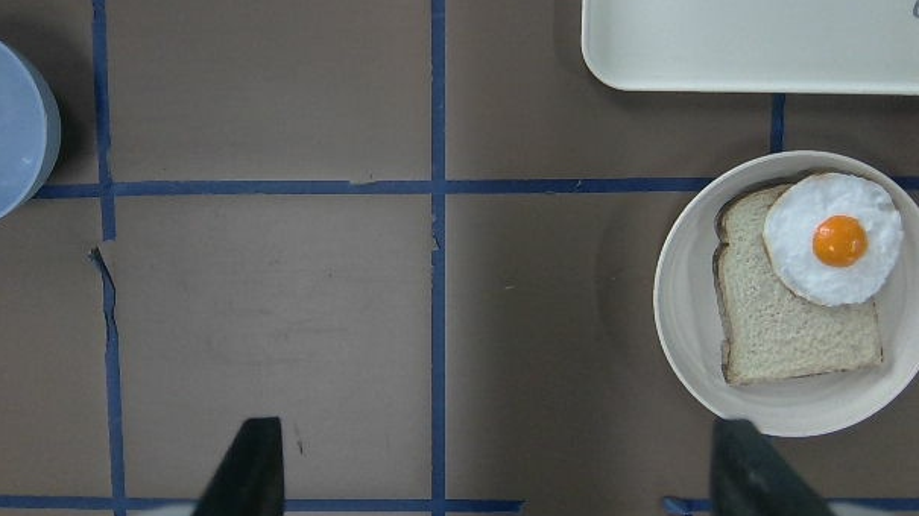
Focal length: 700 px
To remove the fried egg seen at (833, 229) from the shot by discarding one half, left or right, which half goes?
Right.
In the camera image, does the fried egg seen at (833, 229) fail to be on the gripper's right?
No.
